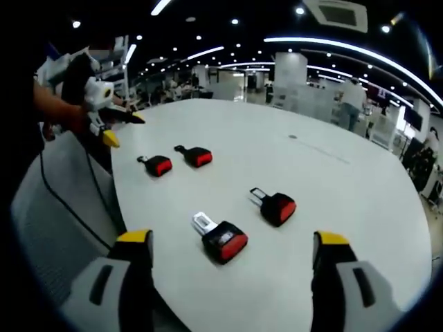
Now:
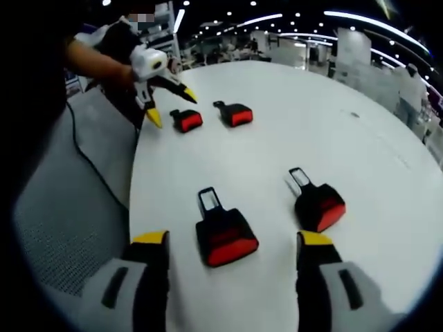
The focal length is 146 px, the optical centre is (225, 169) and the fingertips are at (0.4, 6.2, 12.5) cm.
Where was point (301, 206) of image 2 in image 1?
[264, 210]
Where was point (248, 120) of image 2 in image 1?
[209, 160]
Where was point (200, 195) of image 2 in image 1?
[193, 219]
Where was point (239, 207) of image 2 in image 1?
[226, 220]
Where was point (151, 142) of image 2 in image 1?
[131, 187]
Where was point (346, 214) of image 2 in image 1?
[297, 207]
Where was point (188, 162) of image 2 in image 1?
[172, 199]
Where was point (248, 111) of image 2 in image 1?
[208, 153]
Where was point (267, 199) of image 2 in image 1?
[240, 212]
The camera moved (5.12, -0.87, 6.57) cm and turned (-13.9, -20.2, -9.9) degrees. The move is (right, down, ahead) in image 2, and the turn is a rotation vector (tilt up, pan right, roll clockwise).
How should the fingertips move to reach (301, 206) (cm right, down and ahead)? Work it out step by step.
Same point in image 1: (264, 210)
Lens distortion: too large to triangulate
Estimated depth: about 13.8 cm
Right of the camera: about 8.1 cm
Down from the camera: about 4.0 cm
From the fingertips = (right, down, depth) - fingertips = (8.1, 4.0, 13.8) - (0.4, 6.2, 12.5) = (7.7, -2.2, 1.3) cm
Is that point where the fingertips would close? no
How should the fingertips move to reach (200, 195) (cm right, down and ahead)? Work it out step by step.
Same point in image 1: (193, 219)
Lens distortion: too large to triangulate
Estimated depth: about 17.6 cm
Right of the camera = (x - centre x) * depth / focal length = (200 - 225) * 17.6 / 146 = -3.0 cm
Down from the camera = (y - centre y) * depth / focal length = (195 - 169) * 17.6 / 146 = 3.1 cm
From the fingertips = (right, down, depth) - fingertips = (-3.0, 3.1, 17.6) - (0.4, 6.2, 12.5) = (-3.4, -3.1, 5.1) cm
Is that point where the fingertips would close? no
